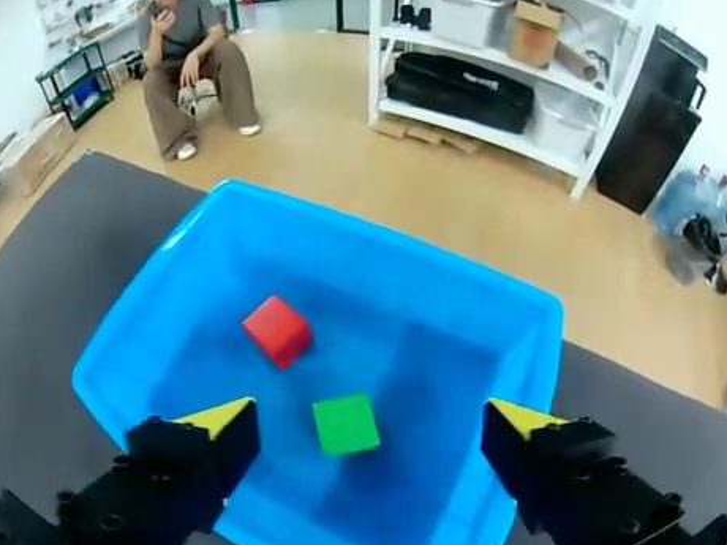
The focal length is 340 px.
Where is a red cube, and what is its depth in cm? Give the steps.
Pixel: (275, 326)
Endpoints: (257, 310), (300, 352)
Size in the image = √((300 - 257)² + (352 - 310)²) = 60 px
Real size ≈ 3.7 cm
Depth = focal length · real size / size in the image = 340 · 3.7 / 60 = 21.0 cm
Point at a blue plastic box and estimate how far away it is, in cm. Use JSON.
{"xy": [394, 528], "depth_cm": 15.7}
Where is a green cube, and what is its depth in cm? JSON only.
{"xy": [345, 420], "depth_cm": 16.4}
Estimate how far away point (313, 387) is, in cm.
20.3
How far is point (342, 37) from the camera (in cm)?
252.8
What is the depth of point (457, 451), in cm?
18.4
